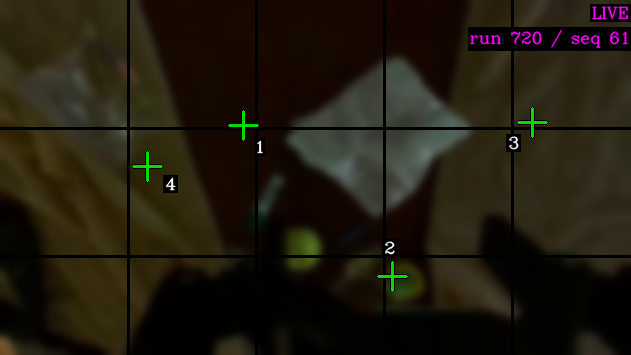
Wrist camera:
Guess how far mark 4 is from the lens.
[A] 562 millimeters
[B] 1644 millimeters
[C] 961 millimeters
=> A
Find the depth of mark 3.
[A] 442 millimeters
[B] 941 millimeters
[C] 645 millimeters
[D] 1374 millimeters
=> A
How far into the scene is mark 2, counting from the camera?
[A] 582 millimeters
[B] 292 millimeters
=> A
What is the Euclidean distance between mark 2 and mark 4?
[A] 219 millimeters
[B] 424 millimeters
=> B
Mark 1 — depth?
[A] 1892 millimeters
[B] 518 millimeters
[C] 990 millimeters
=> B
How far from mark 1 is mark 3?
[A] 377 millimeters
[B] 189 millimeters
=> A
